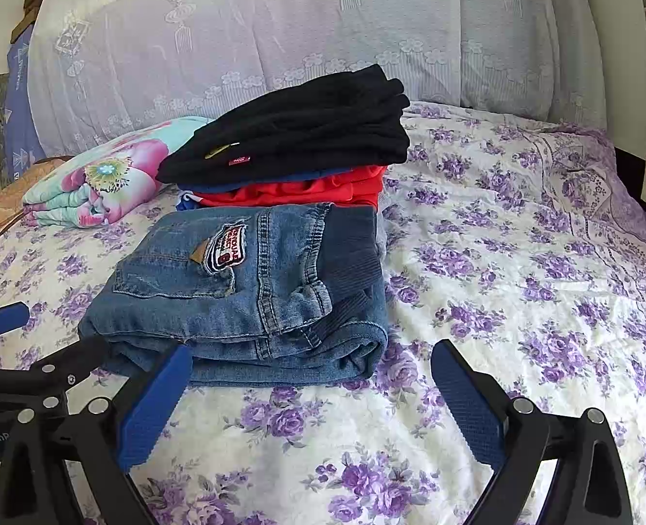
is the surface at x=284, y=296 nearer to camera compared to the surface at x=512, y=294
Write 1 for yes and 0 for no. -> 1
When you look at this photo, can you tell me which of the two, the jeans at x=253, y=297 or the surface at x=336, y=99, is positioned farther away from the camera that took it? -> The surface at x=336, y=99
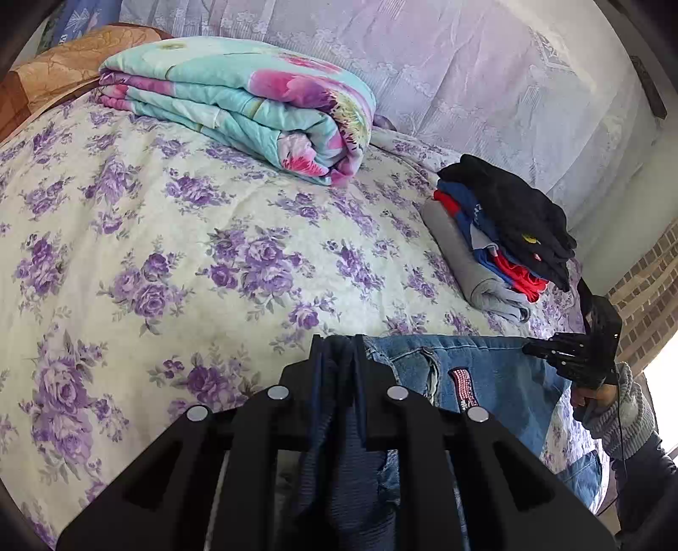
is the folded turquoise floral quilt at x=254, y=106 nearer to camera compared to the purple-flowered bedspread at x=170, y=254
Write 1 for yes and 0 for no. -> 0
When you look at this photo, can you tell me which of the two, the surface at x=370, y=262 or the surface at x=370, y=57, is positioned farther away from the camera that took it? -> The surface at x=370, y=57
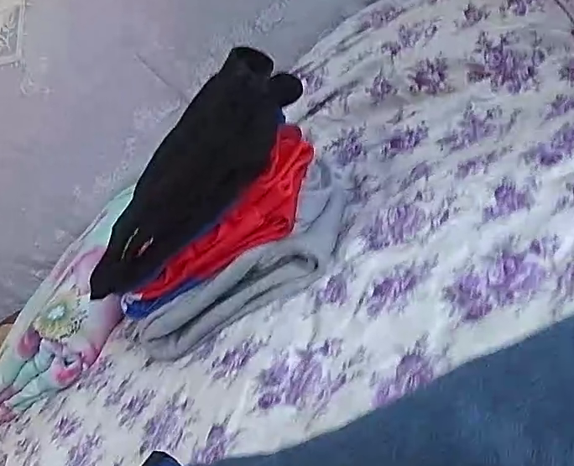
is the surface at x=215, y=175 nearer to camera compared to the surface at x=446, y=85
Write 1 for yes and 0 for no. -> 1
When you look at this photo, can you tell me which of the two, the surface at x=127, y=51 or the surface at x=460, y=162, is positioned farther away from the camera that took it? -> The surface at x=127, y=51
